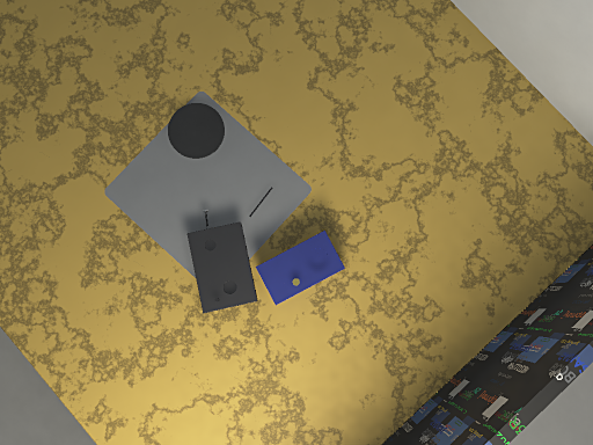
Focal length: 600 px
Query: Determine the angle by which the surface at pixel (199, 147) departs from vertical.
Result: 90°
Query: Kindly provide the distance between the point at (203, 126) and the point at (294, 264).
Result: 0.292 meters
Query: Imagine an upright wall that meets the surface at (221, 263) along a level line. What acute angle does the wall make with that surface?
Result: 90°
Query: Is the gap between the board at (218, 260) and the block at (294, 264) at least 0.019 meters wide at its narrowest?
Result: No
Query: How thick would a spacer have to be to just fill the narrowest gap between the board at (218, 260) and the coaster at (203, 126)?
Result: 0.127 meters
